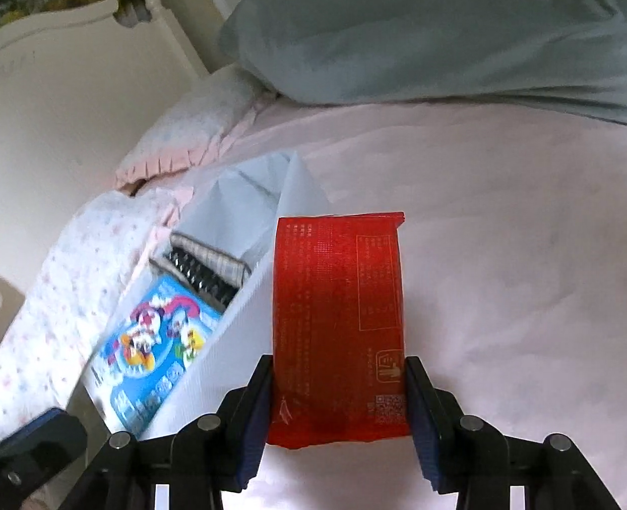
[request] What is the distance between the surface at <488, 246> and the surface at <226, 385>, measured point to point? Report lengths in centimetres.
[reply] ~21.6 centimetres
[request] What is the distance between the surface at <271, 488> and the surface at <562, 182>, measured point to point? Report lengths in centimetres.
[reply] ~36.5 centimetres
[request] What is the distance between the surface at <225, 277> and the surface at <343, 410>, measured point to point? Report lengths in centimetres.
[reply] ~16.0 centimetres
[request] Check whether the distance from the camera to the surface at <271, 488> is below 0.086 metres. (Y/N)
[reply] N
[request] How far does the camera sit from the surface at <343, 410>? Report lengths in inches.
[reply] ~4.1 inches
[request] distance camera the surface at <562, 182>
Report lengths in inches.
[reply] ~8.9 inches
